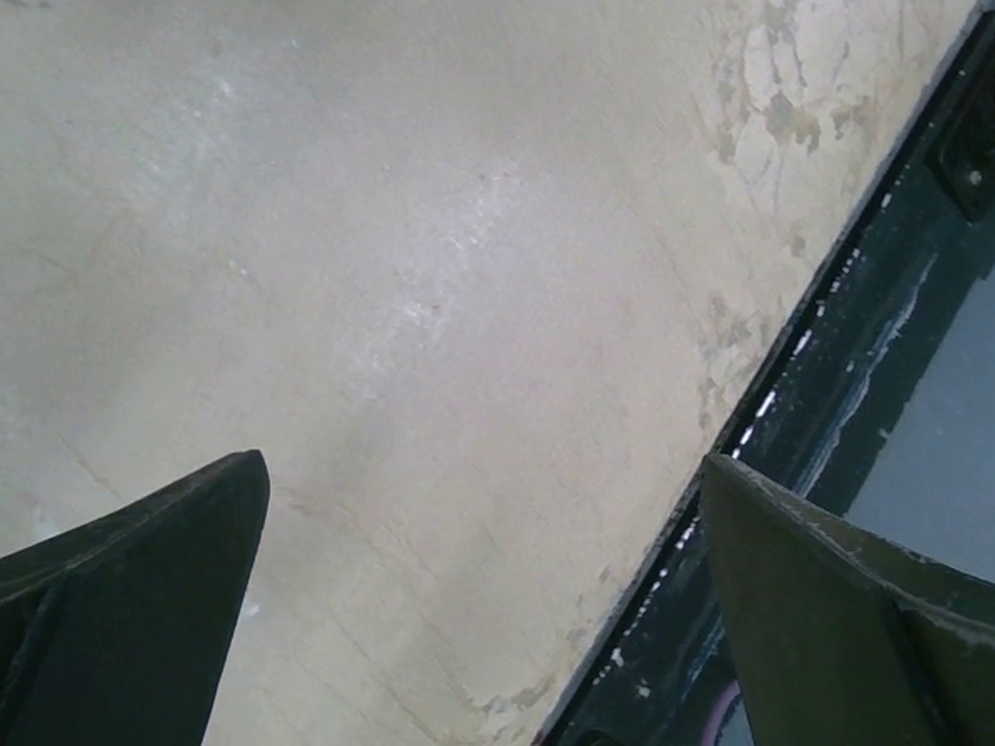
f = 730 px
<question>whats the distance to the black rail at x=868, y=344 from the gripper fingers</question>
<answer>That's about 396 mm.</answer>
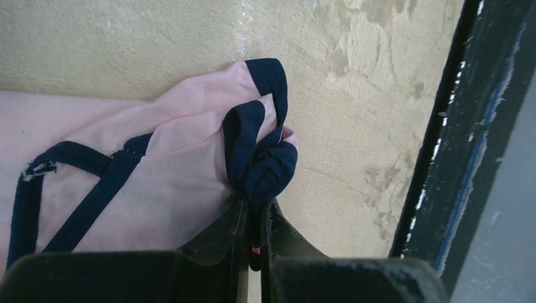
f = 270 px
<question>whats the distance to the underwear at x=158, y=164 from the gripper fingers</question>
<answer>That's about 54 mm.</answer>
